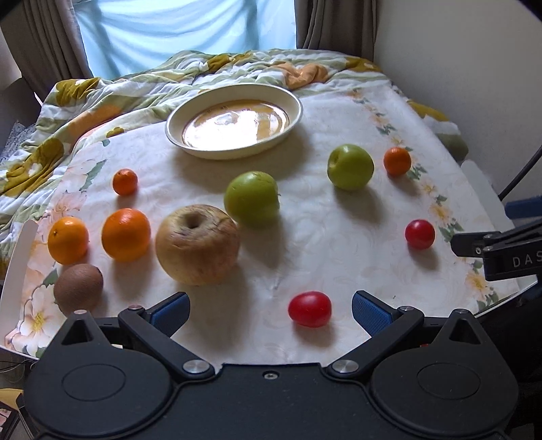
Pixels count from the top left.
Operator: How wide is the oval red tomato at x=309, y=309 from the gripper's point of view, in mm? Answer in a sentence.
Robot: A gripper closing on the oval red tomato at x=309, y=309 needs an opening of about 34 mm.
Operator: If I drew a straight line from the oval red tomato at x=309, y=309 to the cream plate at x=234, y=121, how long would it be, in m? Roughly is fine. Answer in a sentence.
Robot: Going straight from the oval red tomato at x=309, y=309 to the cream plate at x=234, y=121 covers 0.30 m.
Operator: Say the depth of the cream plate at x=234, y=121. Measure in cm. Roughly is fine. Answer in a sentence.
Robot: The estimated depth of the cream plate at x=234, y=121 from the camera is 36 cm.
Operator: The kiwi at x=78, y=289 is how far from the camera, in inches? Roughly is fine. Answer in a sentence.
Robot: The kiwi at x=78, y=289 appears at a camera distance of 7 in.
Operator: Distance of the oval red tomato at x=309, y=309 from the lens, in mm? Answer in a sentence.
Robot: The distance from the camera to the oval red tomato at x=309, y=309 is 186 mm.
